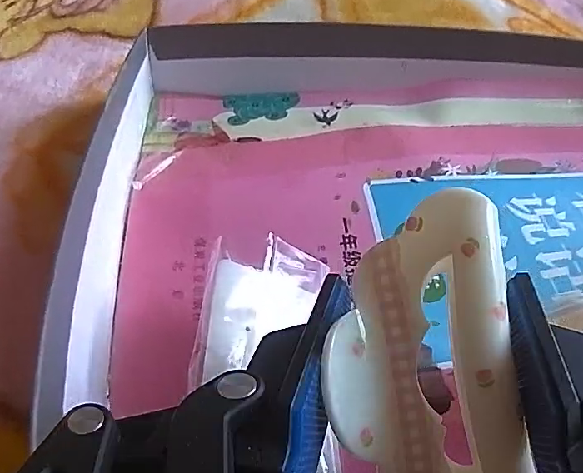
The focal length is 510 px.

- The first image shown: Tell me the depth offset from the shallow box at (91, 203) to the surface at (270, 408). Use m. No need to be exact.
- About -0.07 m.
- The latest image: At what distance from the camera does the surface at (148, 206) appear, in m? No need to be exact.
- About 0.20 m.
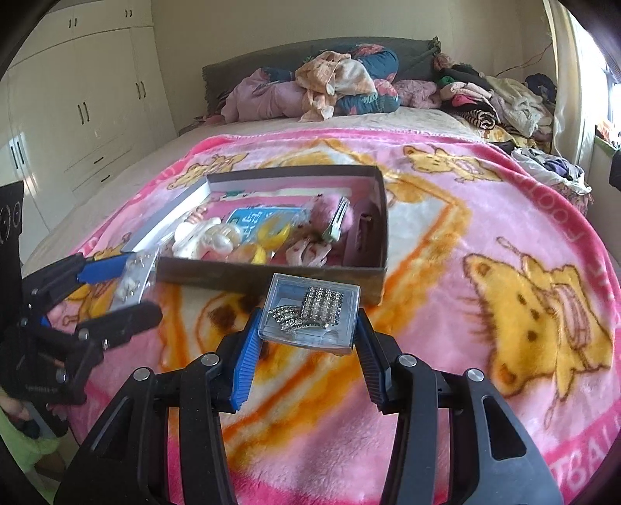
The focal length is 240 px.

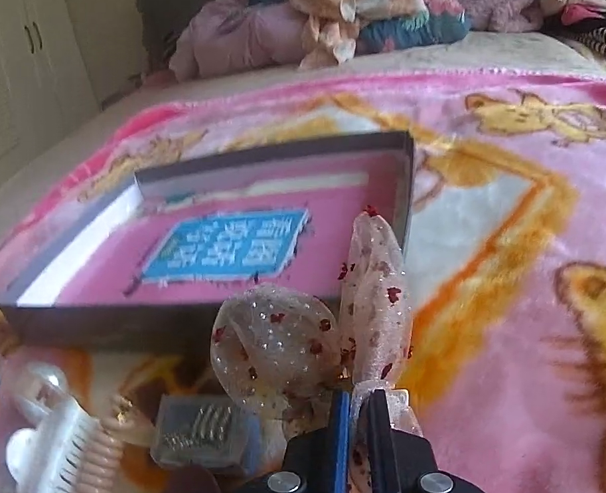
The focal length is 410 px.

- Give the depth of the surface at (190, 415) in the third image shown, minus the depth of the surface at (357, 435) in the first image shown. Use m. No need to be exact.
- 0.06 m.
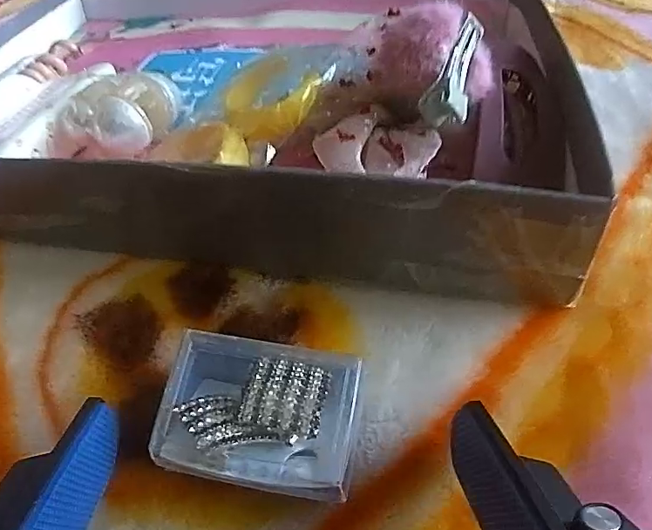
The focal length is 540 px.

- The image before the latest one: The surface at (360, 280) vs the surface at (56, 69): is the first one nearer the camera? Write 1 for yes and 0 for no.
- 1
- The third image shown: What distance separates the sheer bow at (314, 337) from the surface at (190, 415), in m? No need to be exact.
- About 0.07 m.
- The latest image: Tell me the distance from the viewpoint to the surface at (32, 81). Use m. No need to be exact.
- About 0.20 m.
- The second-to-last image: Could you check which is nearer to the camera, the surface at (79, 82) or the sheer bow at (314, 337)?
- The sheer bow at (314, 337).
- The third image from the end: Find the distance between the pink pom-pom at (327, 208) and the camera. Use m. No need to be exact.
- About 0.21 m.
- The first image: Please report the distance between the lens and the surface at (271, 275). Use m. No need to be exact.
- About 0.16 m.
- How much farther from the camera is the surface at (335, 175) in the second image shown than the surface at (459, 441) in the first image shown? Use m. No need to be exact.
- 0.24 m.
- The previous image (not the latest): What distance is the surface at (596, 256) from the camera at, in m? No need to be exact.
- About 0.20 m.
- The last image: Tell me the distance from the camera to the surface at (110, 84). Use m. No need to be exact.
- About 0.19 m.
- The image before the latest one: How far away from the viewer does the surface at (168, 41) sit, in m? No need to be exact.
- About 2.03 m.
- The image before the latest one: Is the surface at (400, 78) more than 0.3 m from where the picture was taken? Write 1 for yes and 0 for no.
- 1
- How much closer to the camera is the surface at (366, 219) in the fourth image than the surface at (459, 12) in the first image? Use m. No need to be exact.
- 0.19 m.
